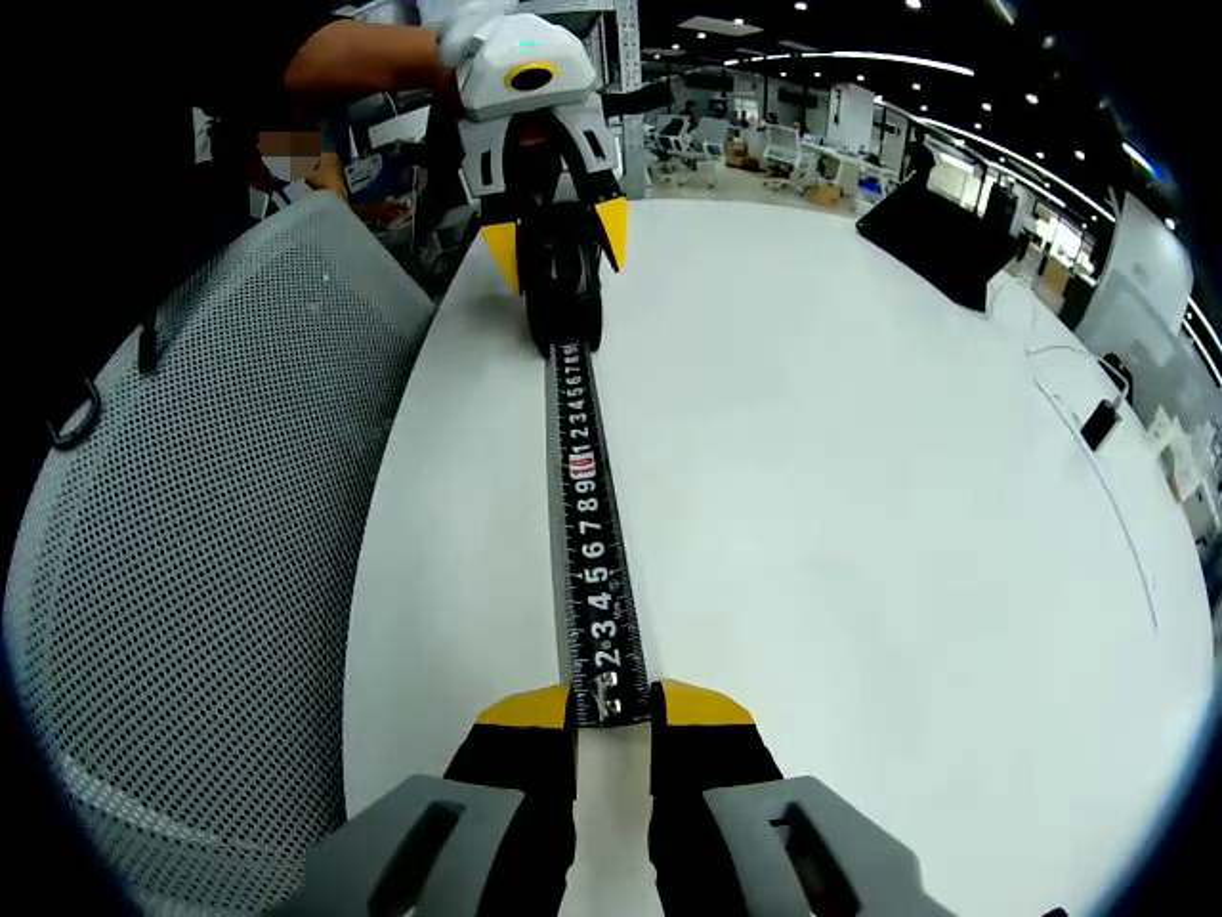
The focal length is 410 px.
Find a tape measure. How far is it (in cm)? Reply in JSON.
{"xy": [608, 677], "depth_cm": 11.5}
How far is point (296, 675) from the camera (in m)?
0.124
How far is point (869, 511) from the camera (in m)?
0.160
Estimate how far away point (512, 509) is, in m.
0.168
